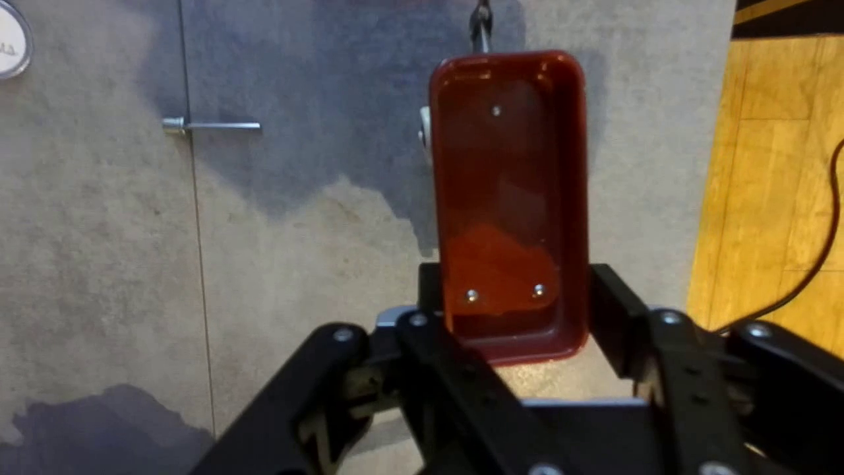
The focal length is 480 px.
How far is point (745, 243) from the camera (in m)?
1.011
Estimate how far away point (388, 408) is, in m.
0.120
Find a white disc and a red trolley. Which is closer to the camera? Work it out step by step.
White disc: at (10, 41), depth ≈ 19.3 cm
Red trolley: at (511, 198), depth ≈ 16.3 cm
Compare the depths: 16.3 < 19.3
Closer: red trolley
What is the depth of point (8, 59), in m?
0.195
